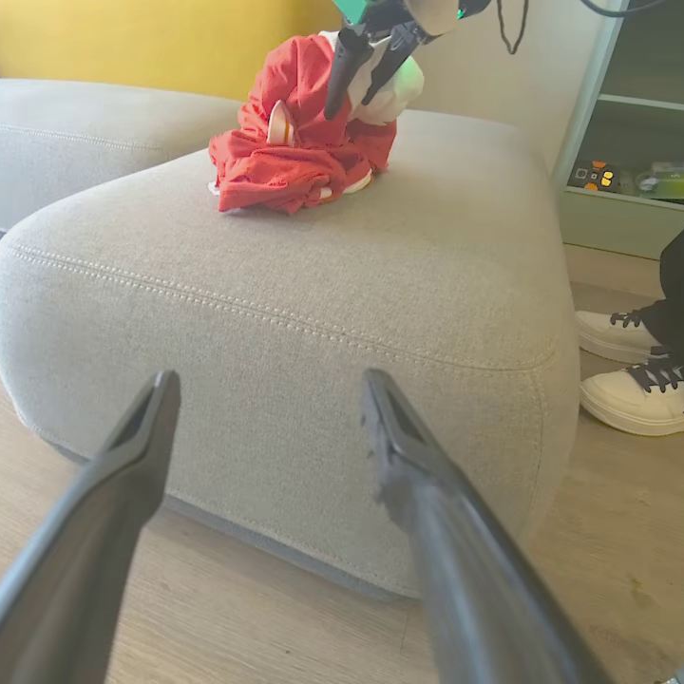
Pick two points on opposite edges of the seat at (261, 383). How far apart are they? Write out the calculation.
Real size ≈ 55.2 cm
Edge pixels: (30, 428), (573, 323)
Size in pixels = √((573 - 30)² + (428 - 323)²) = 553 px
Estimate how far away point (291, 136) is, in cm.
42.5
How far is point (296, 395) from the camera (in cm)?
34.5
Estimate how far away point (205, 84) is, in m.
1.21
